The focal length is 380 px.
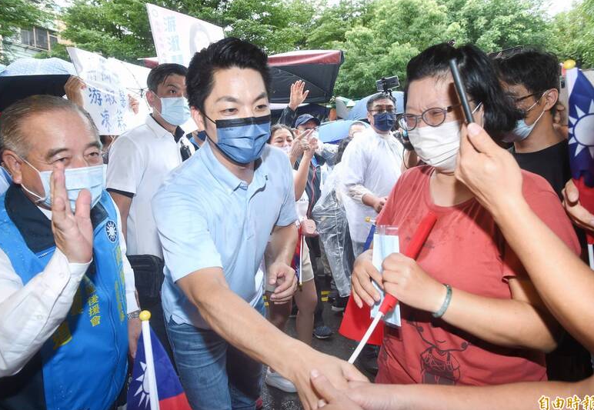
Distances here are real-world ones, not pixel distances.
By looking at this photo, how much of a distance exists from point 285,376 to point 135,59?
69.9ft

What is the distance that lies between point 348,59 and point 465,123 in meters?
23.2

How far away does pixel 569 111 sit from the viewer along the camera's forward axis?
157 centimetres

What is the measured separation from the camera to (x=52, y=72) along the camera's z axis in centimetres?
579

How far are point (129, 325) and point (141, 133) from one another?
5.44 feet

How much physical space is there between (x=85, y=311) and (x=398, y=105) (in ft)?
38.0

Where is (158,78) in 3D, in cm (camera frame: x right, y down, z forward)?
(-131, -120, 363)

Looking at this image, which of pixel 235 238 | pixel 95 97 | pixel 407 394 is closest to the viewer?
pixel 407 394

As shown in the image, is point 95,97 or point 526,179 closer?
point 526,179

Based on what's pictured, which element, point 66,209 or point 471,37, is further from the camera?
point 471,37

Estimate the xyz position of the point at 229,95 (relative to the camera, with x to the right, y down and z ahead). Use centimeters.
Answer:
(-32, -52, 181)

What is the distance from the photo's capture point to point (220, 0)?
19.1 m

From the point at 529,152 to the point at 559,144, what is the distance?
17 cm

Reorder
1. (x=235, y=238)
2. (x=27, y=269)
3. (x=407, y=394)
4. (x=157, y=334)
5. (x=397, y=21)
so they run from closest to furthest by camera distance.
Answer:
(x=407, y=394)
(x=27, y=269)
(x=235, y=238)
(x=157, y=334)
(x=397, y=21)

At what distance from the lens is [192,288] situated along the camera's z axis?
1.45 meters

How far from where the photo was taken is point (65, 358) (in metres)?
1.50

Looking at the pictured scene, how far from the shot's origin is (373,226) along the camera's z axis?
8.29ft

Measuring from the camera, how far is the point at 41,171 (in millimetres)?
1591

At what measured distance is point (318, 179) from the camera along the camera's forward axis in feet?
17.4

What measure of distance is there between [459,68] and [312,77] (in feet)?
22.9

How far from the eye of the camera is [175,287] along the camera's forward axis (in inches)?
77.2

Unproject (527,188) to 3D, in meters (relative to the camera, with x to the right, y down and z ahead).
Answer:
(0.73, -0.05, 1.20)

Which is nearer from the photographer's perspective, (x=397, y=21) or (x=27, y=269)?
(x=27, y=269)
